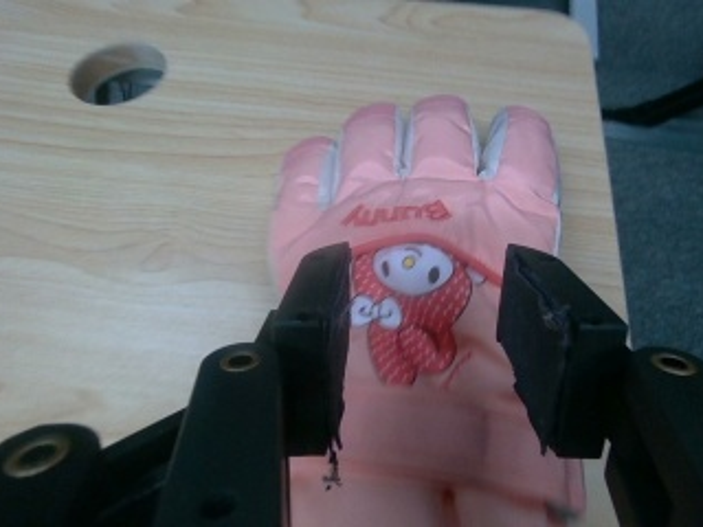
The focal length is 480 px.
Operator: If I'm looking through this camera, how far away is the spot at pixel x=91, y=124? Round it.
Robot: Around 24 cm.
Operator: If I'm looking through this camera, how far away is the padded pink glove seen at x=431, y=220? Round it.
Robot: Around 15 cm.
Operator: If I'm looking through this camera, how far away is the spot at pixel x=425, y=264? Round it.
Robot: Around 14 cm.
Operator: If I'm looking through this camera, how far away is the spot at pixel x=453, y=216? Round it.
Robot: Around 15 cm.
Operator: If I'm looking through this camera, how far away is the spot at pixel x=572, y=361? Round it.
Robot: Around 7 cm.
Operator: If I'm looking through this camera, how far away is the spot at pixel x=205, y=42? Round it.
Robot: Around 27 cm.
